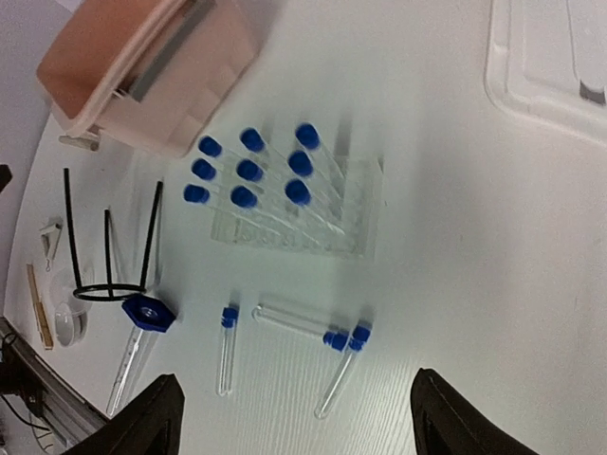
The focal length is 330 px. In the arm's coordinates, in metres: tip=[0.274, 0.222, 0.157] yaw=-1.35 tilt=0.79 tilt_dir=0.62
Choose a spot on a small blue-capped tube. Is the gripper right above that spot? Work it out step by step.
Small blue-capped tube: at (361, 334)
Going straight down, the gripper lands at: (372, 342)
Gap right in the picture ≈ -0.007 m
Gap up in the picture ≈ 0.008 m
Picture right, in the arm's axes = (cos(yaw), sin(yaw)) = (cos(-1.35), sin(-1.35)) = (0.219, -0.976)
Picture up, in the arm's axes = (-sin(yaw), cos(yaw)) = (0.976, 0.219)
Move = gap right · picture right + gap up · picture up = -0.007 · (0.219, -0.976) + 0.008 · (0.976, 0.219) = (0.006, 0.009) m
Goal = tip + move = (0.274, 0.222) + (0.006, 0.009) = (0.280, 0.231) m
Distance to move = √(0.006² + 0.009²) = 0.011 m
Lined up (within 0.02 m)? 0.011 < 0.02, so yes
